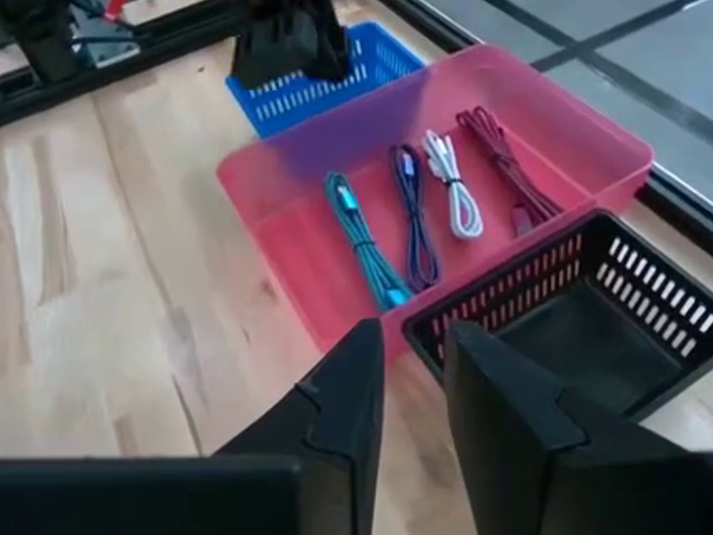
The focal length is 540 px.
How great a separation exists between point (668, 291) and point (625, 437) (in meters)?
0.292

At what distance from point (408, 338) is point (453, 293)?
39 mm

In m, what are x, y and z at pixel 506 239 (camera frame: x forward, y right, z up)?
(0.397, 0.111, 0.021)

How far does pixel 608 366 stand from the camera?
0.330 m

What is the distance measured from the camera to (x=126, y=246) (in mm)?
452

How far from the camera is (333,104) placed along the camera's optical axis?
1.725 ft

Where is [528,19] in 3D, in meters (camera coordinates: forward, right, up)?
(2.121, 0.689, 0.992)

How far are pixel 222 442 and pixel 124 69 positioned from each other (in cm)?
46.2

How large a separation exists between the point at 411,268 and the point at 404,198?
6.8cm

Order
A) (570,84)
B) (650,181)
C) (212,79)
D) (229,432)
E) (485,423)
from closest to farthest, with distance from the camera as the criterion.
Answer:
(485,423) < (229,432) < (650,181) < (212,79) < (570,84)

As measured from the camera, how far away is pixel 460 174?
0.443 meters

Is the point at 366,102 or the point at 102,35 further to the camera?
the point at 102,35

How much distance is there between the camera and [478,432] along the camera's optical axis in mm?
89

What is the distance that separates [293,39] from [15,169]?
1.220 feet

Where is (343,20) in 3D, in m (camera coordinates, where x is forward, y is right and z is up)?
(0.627, -0.015, 0.288)

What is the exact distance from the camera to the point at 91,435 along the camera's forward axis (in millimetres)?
354

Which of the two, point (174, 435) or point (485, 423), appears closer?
point (485, 423)

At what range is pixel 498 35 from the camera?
82.17 inches

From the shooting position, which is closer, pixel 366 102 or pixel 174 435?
pixel 174 435

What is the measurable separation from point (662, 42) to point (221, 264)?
209.7cm

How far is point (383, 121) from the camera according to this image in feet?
1.461

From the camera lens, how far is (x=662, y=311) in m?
0.322

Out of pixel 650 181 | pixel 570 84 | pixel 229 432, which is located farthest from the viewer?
pixel 570 84
